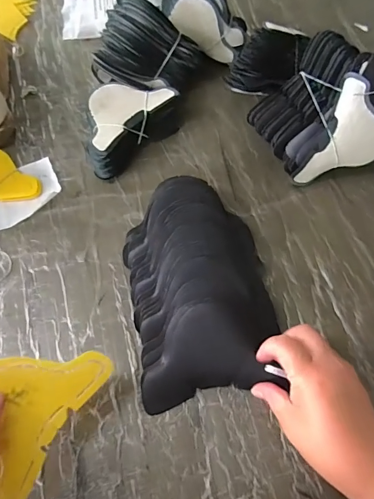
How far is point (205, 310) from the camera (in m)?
0.378
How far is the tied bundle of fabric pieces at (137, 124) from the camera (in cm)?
51.0
